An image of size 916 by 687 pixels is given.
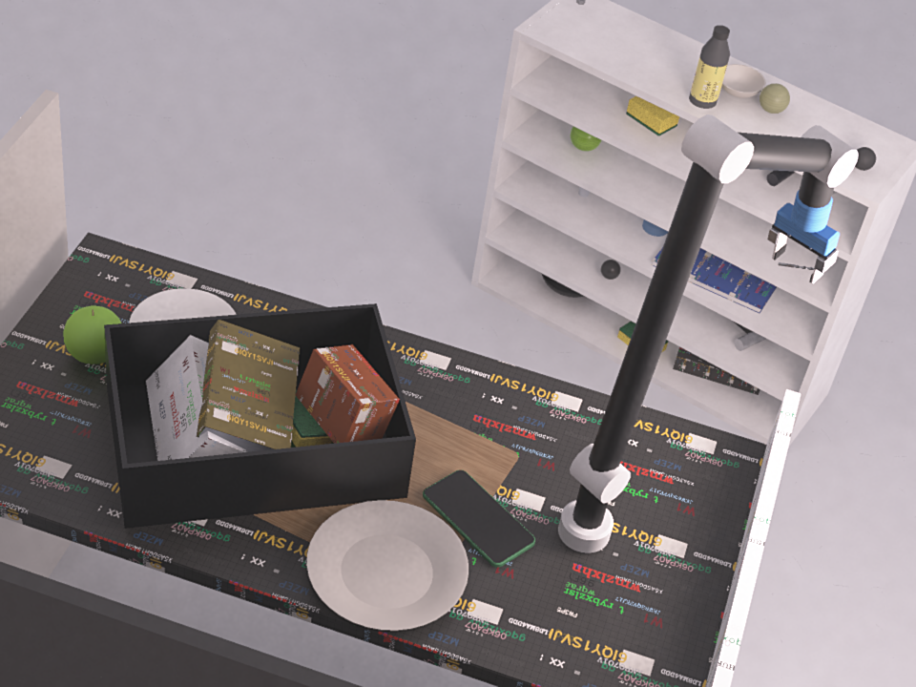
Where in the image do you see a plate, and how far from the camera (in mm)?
(387, 565), 2177 mm

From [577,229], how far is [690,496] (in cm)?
120.0

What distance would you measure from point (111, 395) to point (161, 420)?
0.247 ft

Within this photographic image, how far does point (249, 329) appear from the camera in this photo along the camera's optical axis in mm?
2328

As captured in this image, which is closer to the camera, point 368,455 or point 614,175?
point 368,455

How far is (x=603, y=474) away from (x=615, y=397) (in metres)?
0.124

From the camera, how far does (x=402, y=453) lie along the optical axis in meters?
2.199

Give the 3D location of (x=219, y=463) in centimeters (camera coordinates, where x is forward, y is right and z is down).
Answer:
(212.7, -30.4, 15.3)

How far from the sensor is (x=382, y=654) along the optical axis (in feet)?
9.751

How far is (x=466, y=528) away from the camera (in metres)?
2.232

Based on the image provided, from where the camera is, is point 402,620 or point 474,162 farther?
point 474,162

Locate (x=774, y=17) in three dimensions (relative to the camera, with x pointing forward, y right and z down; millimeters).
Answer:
(4630, 881, -907)

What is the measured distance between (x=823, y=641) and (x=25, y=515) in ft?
5.228

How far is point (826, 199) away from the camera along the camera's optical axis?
2084 mm

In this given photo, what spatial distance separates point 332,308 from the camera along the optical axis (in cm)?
234.1

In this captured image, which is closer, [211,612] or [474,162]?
[211,612]

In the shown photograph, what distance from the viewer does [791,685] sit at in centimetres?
302.9

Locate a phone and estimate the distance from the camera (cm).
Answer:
(479, 518), 224.6 cm

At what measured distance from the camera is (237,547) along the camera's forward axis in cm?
217.4
